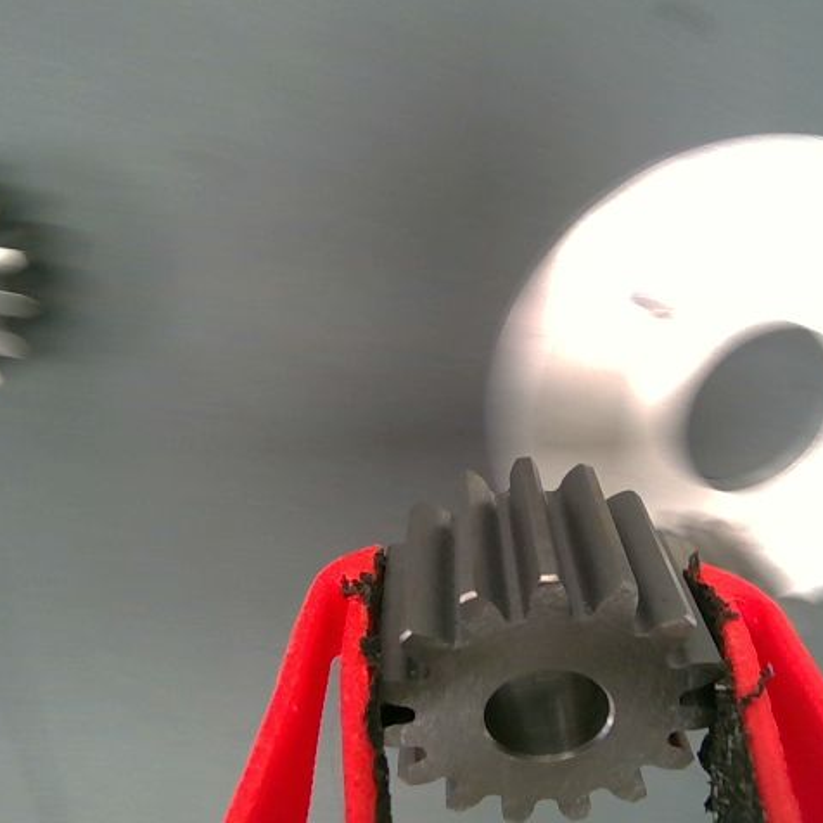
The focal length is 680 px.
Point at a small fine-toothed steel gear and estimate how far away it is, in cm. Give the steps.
Position in the image: (552, 657)
Endpoints: (381, 639), (711, 639)
Apparent size = 711 − 381 = 330 px
Actual size ≈ 3.8 cm
Distance from the camera = focal length × actual size / apparent size = 680 × 3.8 / 330 = 7.8 cm
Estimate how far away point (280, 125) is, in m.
0.154
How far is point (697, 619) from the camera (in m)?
0.080
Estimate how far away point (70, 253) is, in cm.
16.1
